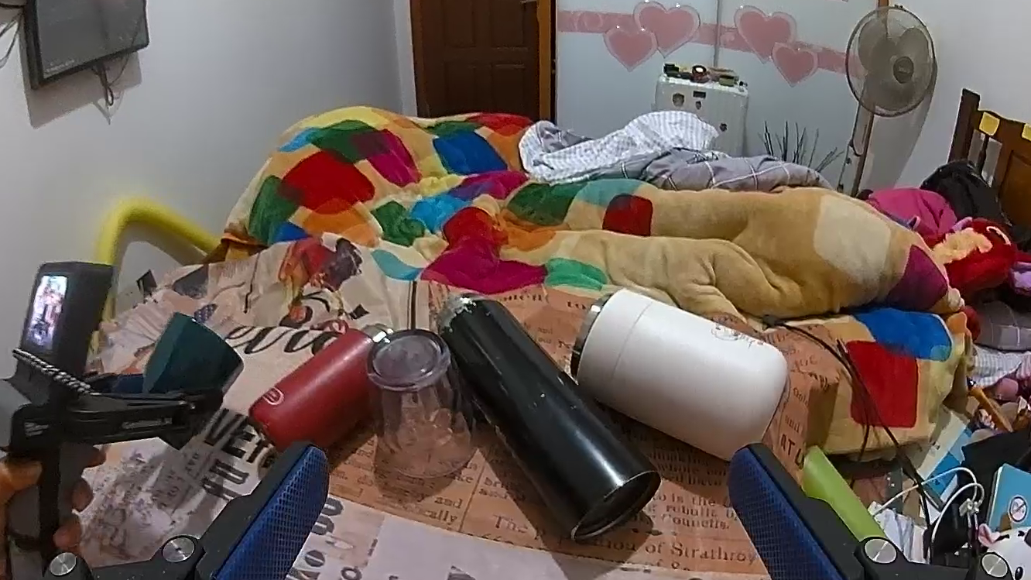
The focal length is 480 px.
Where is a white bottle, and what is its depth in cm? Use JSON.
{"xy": [708, 384], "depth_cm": 27.6}
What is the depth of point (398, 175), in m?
0.89
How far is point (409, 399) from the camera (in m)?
0.28
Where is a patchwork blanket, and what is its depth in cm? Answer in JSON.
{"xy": [442, 202], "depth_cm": 87.6}
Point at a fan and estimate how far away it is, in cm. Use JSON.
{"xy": [888, 59], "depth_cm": 109.3}
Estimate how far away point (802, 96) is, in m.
1.69
